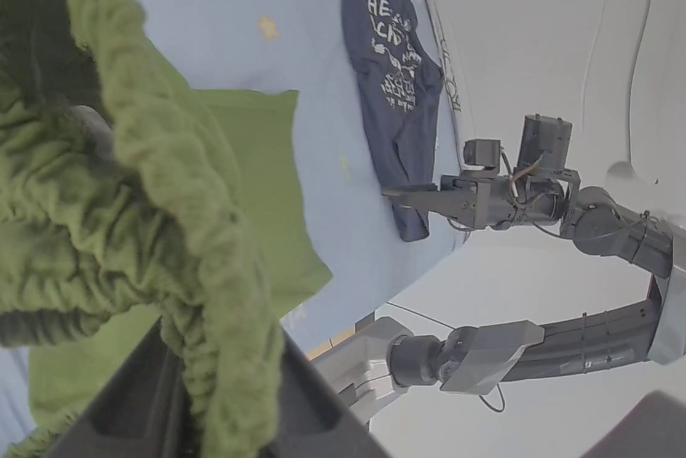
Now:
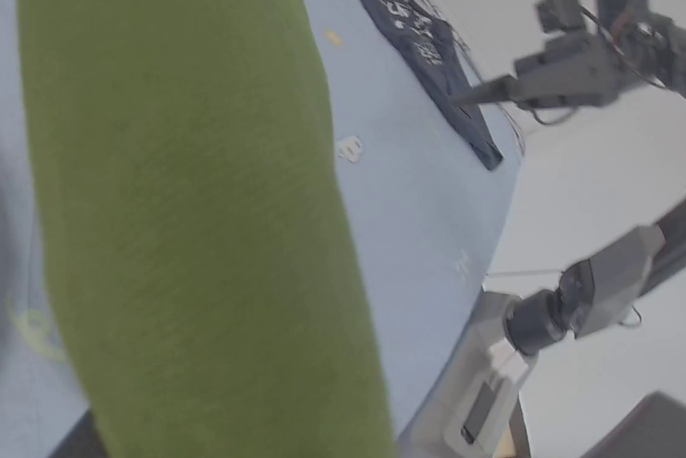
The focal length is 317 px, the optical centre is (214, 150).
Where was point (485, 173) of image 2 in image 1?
[396, 240]
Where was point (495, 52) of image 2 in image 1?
[486, 126]
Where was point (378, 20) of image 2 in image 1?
[350, 32]
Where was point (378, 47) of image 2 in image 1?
[329, 59]
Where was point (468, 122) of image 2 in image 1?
[397, 181]
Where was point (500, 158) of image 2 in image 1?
[424, 234]
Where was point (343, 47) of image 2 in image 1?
[276, 41]
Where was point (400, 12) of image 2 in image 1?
[390, 36]
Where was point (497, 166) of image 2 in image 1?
[416, 240]
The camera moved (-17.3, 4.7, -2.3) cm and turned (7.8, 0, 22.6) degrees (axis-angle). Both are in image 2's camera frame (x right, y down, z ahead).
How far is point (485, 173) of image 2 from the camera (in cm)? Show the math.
Same point in image 1: (396, 240)
Lens distortion: too large to triangulate
Depth ≈ 52.5 cm
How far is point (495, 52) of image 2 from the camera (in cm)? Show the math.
Same point in image 1: (486, 126)
Lens distortion: too large to triangulate
Depth ≈ 72.7 cm
